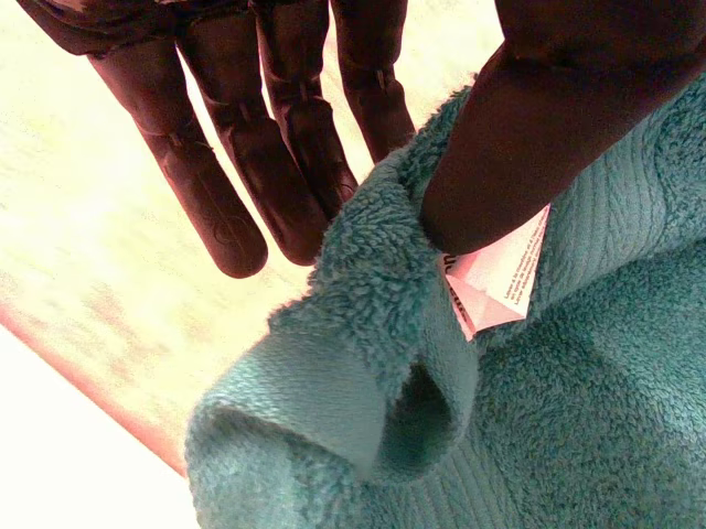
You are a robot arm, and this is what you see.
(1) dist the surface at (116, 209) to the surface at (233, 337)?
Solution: 23.7 cm.
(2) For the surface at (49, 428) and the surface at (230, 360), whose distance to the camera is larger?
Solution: The surface at (230, 360).
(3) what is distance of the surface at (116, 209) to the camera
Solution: 58.1 cm.
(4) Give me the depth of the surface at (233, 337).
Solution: 63.5 cm.
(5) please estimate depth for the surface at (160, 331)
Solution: 61.3 cm.
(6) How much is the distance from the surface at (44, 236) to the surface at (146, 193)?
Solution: 14.1 cm.
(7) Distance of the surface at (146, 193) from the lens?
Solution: 58.6 cm.
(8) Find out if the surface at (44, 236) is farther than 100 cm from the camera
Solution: No.
